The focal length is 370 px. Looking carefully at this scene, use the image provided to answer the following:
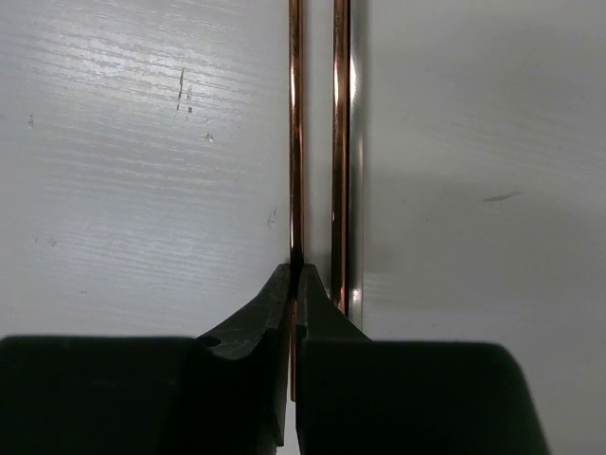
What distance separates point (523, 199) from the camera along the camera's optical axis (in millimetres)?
140

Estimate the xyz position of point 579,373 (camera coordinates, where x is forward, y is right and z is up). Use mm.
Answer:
(168, 123, -68)

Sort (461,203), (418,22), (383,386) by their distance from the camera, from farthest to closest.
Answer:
(461,203) > (418,22) > (383,386)

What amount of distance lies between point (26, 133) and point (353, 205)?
0.400 feet

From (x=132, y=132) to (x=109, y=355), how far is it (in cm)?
11.9

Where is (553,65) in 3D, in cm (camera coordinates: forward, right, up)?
(12.5, 8.2, 5.4)

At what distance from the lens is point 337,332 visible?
8.2 cm

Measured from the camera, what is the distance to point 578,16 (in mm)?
120

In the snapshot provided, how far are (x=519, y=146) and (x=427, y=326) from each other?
8.1 cm

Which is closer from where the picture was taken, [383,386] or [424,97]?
[383,386]

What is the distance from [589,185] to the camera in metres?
0.138

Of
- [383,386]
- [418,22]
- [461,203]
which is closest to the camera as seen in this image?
[383,386]

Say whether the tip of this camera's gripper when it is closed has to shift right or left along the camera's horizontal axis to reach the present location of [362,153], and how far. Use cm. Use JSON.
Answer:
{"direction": "right", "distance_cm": 2.4}

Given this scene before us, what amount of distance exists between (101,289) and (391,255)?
0.121 m

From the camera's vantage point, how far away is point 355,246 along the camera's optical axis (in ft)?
0.480

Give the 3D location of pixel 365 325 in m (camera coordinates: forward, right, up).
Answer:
(0.160, 0.023, -0.043)

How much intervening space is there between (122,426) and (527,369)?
186 millimetres

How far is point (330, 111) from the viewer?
5.12 inches

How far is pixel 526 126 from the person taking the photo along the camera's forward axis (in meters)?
0.131

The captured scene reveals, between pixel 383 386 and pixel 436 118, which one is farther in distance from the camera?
pixel 436 118

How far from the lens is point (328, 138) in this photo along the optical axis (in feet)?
0.437

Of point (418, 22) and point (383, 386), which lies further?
point (418, 22)

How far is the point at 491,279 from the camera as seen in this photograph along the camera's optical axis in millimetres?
152

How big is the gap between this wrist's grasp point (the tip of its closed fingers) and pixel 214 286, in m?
0.035

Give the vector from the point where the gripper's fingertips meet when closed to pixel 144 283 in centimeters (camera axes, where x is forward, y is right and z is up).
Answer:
(0.4, -6.3, -0.5)

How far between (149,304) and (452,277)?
0.127m

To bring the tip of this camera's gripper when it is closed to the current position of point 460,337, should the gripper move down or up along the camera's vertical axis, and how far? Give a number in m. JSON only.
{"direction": "down", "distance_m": 0.030}
